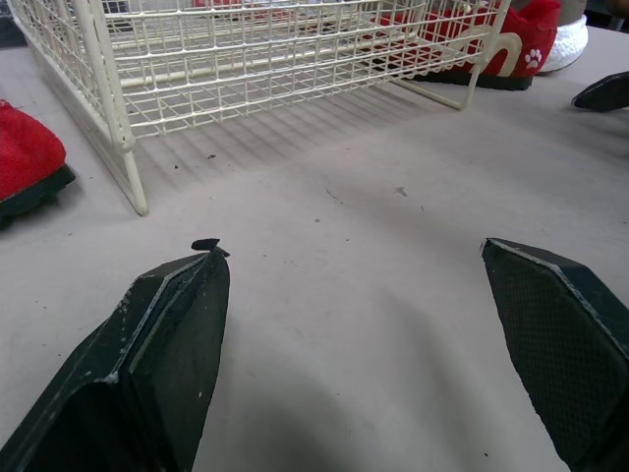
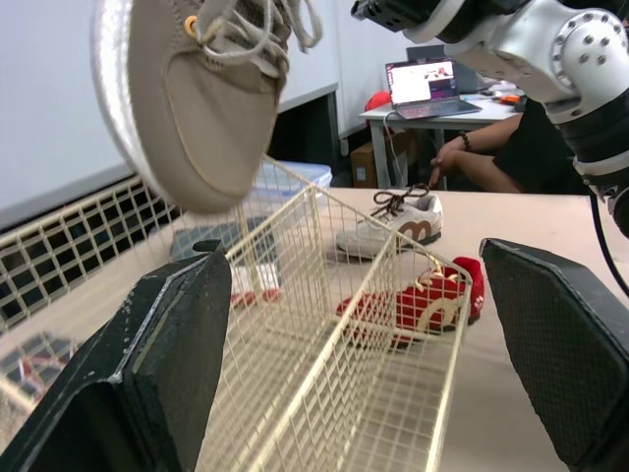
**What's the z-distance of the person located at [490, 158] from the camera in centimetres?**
~97.2cm

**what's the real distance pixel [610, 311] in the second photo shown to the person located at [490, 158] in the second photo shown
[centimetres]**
~101.1cm

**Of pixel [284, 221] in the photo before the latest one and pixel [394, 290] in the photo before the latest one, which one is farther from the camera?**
Pixel [284, 221] in the photo before the latest one

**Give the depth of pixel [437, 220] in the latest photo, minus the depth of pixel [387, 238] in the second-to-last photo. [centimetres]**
40.7cm

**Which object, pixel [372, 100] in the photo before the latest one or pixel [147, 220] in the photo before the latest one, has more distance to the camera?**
Pixel [372, 100] in the photo before the latest one

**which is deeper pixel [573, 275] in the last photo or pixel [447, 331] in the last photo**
Pixel [447, 331] in the last photo

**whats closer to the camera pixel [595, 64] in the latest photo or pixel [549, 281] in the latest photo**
Pixel [549, 281] in the latest photo

